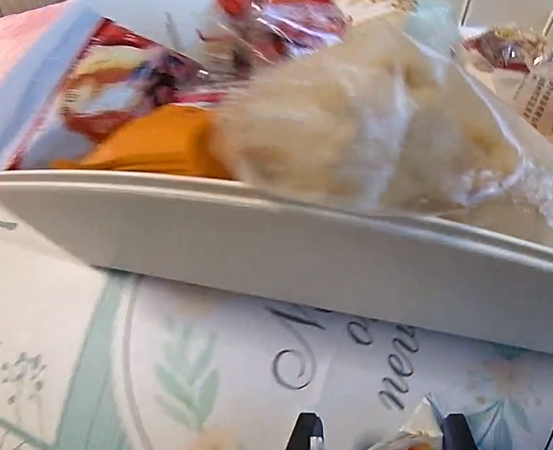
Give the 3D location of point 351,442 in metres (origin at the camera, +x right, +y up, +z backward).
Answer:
(0.022, -0.069, -0.117)

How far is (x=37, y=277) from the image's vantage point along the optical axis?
169 millimetres

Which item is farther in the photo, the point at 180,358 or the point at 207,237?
the point at 180,358

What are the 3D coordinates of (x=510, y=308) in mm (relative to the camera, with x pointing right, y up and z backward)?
(60, -20, -93)

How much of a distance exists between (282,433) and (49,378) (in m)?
0.101

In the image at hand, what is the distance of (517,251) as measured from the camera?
7.2 cm

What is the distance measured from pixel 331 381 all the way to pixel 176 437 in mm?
58

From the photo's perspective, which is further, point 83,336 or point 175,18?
point 175,18

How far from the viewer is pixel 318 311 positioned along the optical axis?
0.141 m

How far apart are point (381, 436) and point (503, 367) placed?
1.99 inches

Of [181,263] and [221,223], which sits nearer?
[221,223]

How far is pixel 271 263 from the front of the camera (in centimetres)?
11.5

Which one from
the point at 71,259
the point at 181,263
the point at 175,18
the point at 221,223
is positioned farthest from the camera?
the point at 175,18

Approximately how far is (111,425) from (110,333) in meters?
0.035

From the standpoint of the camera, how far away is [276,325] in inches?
5.53

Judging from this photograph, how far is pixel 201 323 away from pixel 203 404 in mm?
29

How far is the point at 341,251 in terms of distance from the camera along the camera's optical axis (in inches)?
3.73

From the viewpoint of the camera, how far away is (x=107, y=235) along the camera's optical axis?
5.14 inches

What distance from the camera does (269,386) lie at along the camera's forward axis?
13.0 cm

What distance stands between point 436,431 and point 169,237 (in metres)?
0.095

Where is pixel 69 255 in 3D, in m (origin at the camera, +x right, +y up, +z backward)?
(-0.096, -0.008, -0.171)

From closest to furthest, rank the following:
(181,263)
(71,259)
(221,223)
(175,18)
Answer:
(221,223), (181,263), (71,259), (175,18)

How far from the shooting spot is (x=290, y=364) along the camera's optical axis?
0.133 metres
